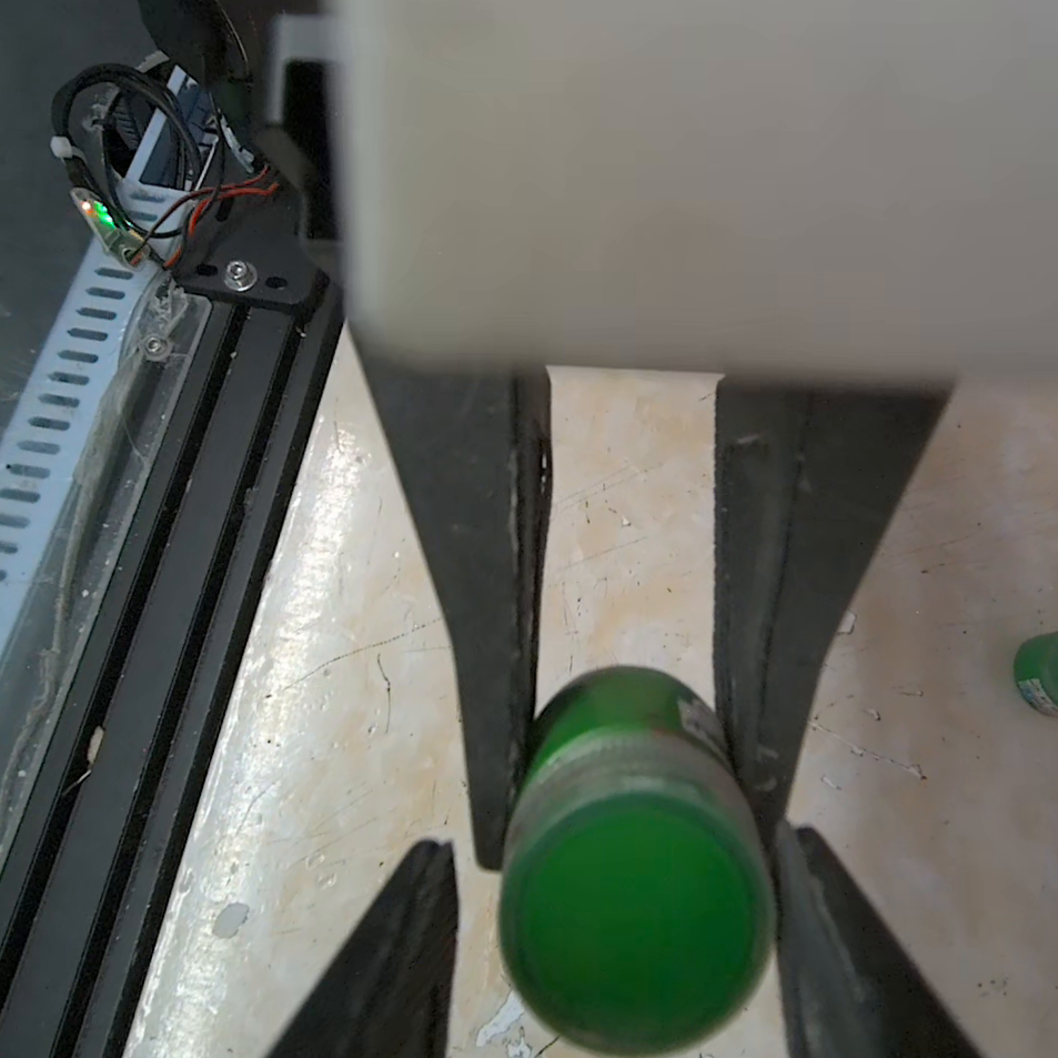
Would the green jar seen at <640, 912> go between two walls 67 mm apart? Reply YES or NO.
YES
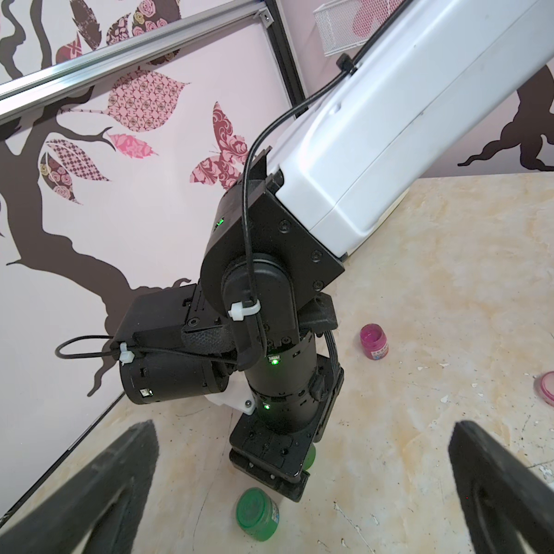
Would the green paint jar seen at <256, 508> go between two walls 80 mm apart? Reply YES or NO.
YES
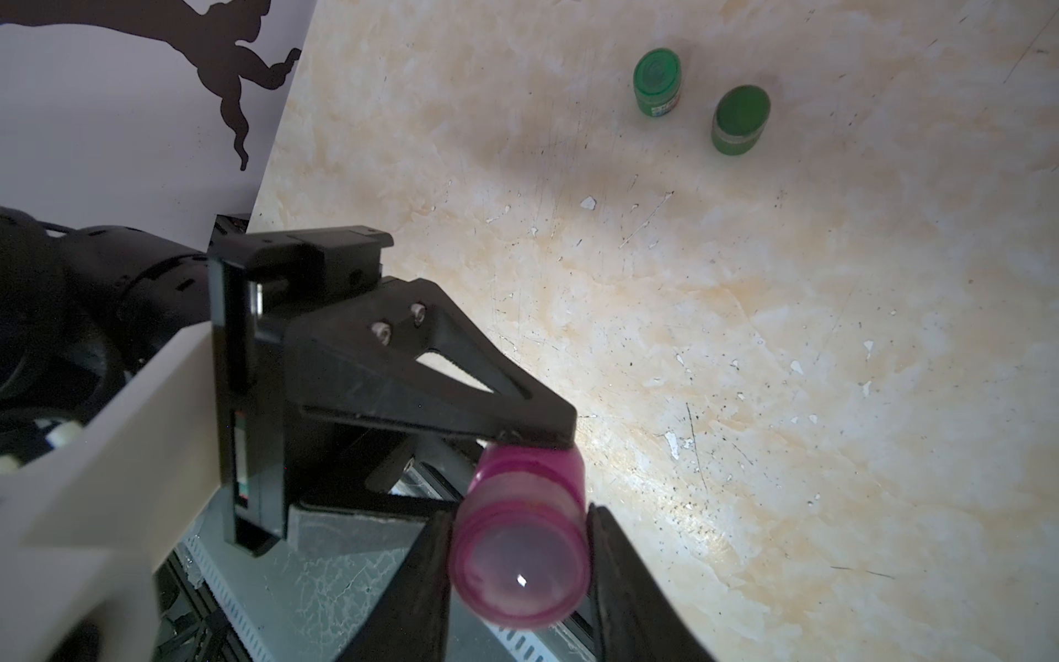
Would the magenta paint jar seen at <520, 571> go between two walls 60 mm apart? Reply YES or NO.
YES
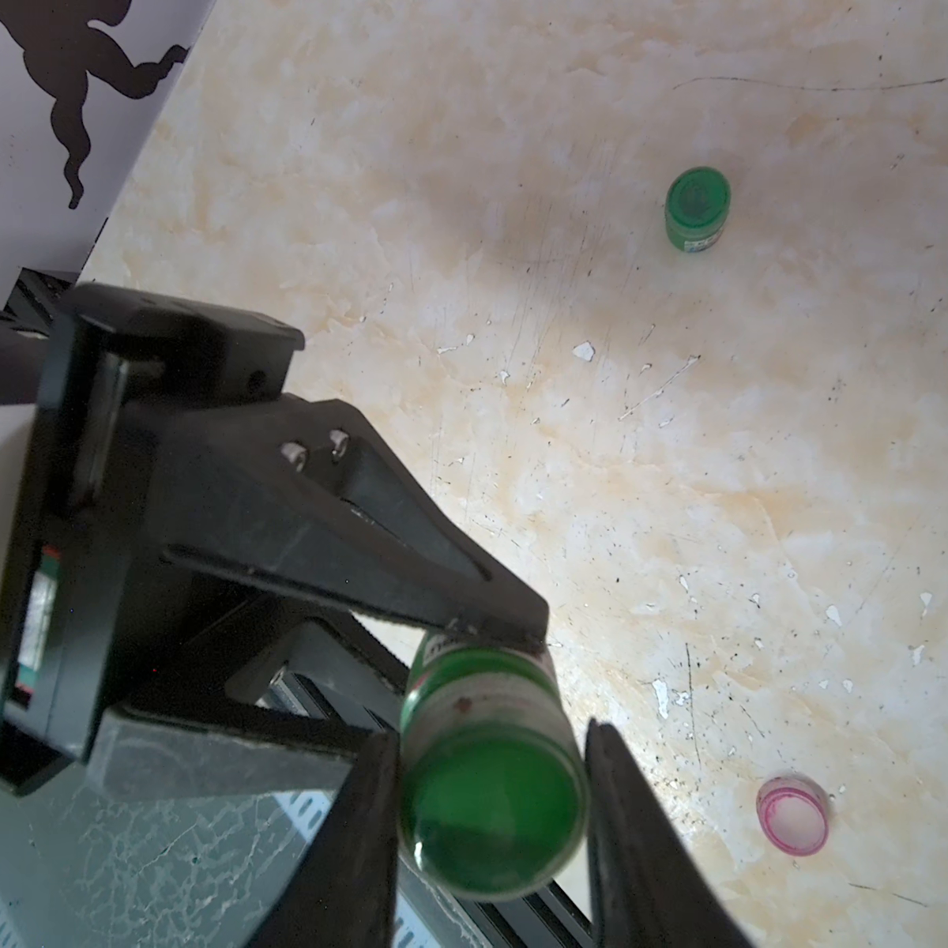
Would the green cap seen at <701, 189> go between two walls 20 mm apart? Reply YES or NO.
NO
